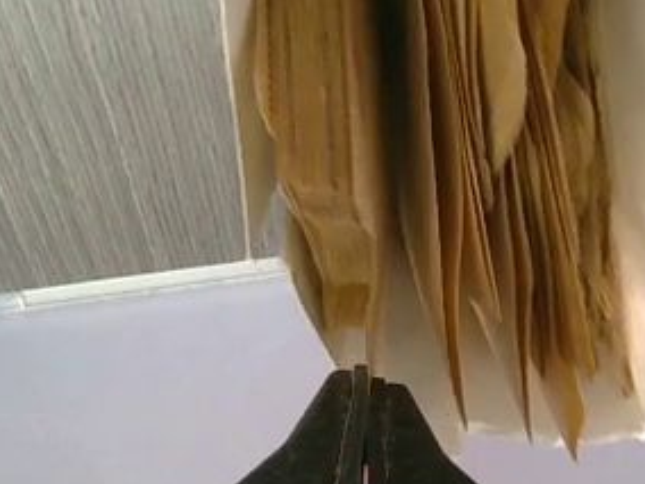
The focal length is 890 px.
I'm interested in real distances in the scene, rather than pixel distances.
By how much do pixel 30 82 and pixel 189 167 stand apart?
0.053m

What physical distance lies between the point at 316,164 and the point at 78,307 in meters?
0.274

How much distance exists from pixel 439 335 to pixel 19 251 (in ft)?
0.644

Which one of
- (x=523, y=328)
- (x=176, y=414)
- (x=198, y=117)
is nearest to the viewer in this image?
(x=523, y=328)

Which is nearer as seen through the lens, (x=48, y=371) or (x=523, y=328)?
(x=523, y=328)

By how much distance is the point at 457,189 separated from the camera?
0.134 metres

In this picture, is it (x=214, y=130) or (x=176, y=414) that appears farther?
(x=176, y=414)

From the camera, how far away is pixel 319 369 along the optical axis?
1.125 feet

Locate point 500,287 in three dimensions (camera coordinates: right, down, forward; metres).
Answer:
(0.029, 0.008, 0.145)

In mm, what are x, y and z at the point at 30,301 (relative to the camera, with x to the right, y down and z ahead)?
(-119, 25, 372)

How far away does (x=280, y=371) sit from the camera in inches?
13.52

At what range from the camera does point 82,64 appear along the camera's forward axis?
26.1 centimetres

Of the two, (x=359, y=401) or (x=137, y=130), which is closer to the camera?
(x=359, y=401)

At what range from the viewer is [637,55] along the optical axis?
13.6 cm

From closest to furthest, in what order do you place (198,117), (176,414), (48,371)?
(198,117) → (176,414) → (48,371)

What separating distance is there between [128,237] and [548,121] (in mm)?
196

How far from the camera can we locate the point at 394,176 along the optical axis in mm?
143

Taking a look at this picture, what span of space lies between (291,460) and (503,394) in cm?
7.0

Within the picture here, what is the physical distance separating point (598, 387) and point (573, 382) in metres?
0.020

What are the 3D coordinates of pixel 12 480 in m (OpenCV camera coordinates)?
(-0.110, 0.085, 0.320)

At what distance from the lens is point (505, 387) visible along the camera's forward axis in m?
0.160

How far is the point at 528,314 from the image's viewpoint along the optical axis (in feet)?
0.481

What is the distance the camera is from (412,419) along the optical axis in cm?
11.8
